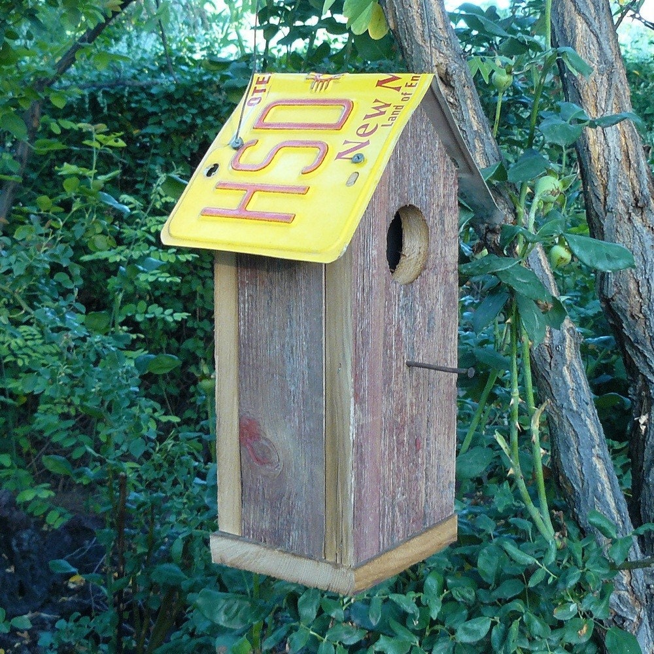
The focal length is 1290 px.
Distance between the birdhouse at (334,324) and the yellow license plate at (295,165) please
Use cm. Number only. 11
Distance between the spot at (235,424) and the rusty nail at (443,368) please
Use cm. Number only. 15
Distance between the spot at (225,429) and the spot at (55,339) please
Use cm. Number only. 34
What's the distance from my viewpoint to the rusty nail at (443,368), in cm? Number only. 90
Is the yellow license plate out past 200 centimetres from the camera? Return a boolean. False
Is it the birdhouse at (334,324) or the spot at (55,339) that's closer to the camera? birdhouse at (334,324)
